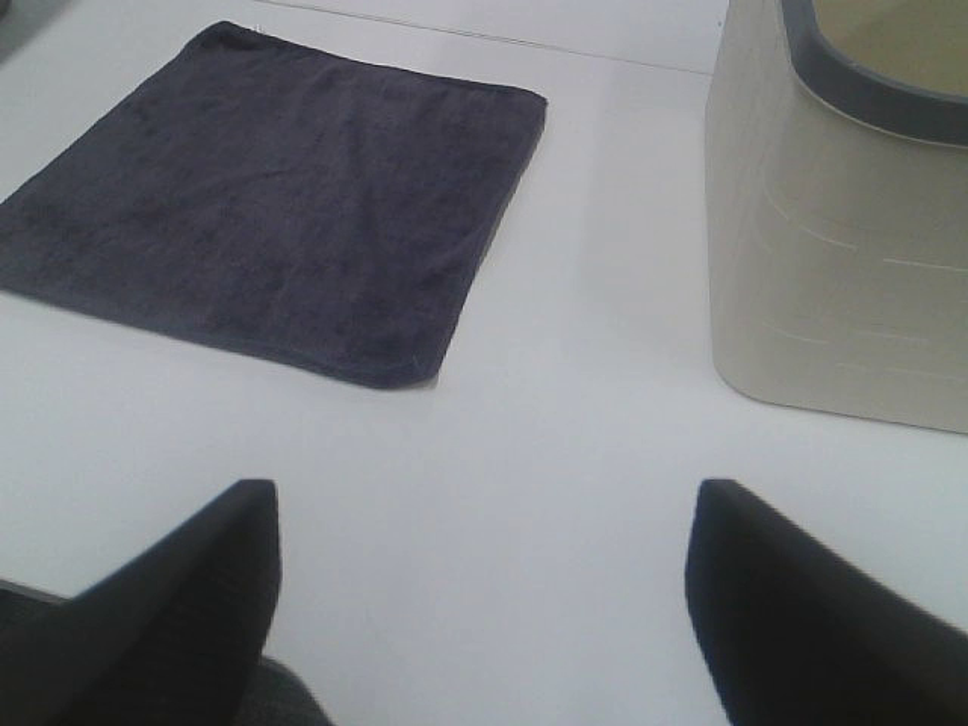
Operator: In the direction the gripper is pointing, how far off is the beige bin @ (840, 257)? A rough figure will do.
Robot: Estimated 23cm.
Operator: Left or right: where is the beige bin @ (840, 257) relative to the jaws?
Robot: For the beige bin @ (840, 257), it's right.
